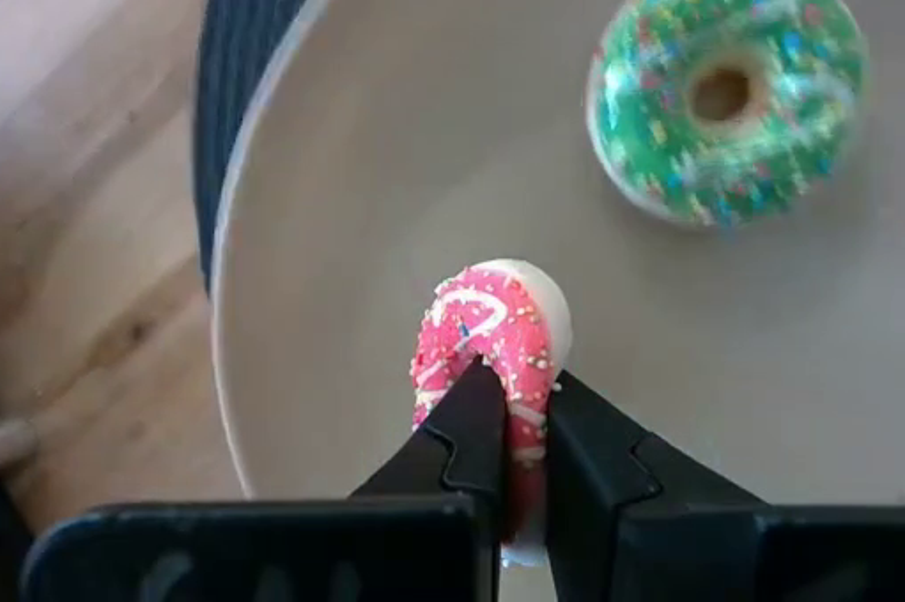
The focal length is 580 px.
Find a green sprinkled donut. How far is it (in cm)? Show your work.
Location: (730, 61)
Endpoints: (587, 95), (858, 95)
Size in the image = 858 - 587 = 271 px
Physical size ≈ 4.9 cm
Depth = focal length × physical size / size in the image = 580 × 4.9 / 271 = 10.5 cm
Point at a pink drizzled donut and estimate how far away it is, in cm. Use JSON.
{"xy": [498, 317], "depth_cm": 9.7}
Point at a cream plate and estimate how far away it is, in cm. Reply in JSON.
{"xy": [810, 342], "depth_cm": 12.2}
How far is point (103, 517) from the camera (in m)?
0.034
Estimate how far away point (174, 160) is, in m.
0.159
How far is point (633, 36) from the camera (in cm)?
10.8
